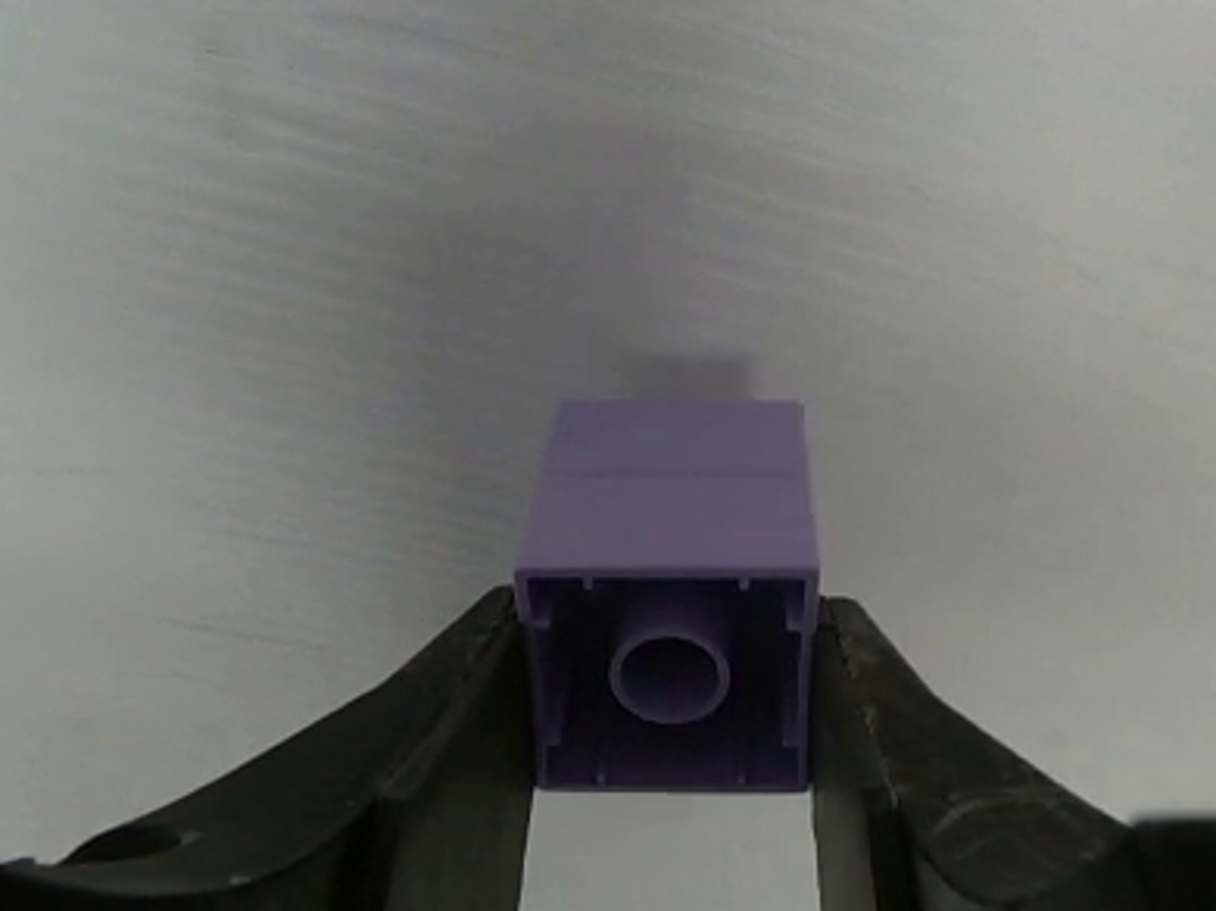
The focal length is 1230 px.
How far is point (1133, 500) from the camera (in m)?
0.185
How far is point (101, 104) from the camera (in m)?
0.145
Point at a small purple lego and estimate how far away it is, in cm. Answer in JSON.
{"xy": [668, 550], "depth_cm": 12.8}
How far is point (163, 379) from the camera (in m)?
0.164
